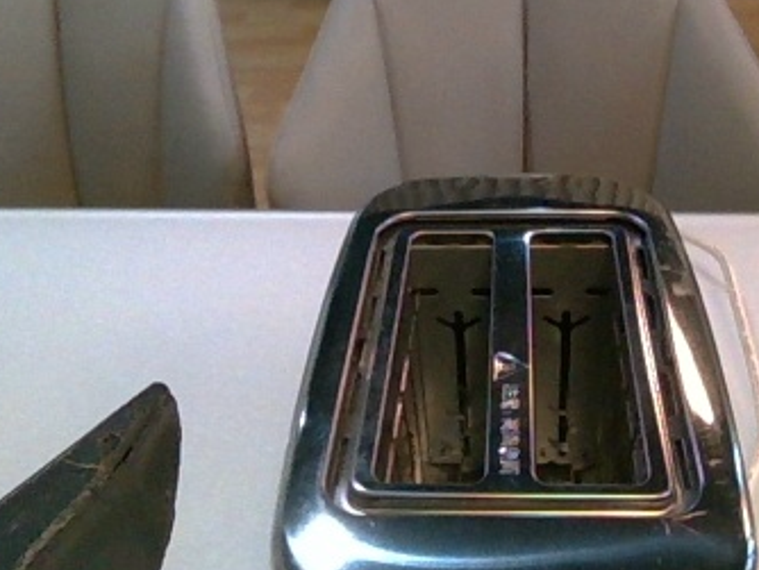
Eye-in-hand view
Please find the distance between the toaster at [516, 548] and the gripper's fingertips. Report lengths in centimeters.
Distance is 17.9 cm.
